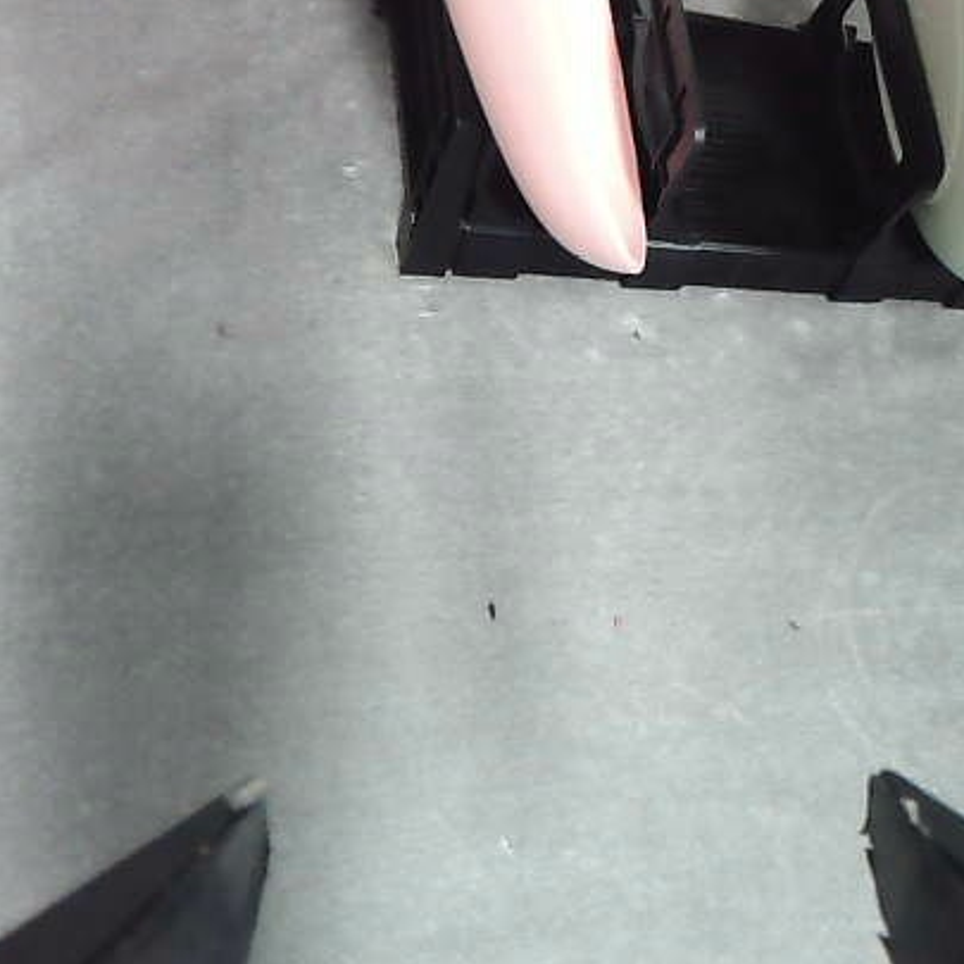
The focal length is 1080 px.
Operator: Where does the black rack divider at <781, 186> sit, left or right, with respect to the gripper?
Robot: Right
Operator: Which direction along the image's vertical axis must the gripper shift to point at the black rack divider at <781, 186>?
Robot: Up
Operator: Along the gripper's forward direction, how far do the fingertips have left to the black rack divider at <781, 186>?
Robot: 340 mm
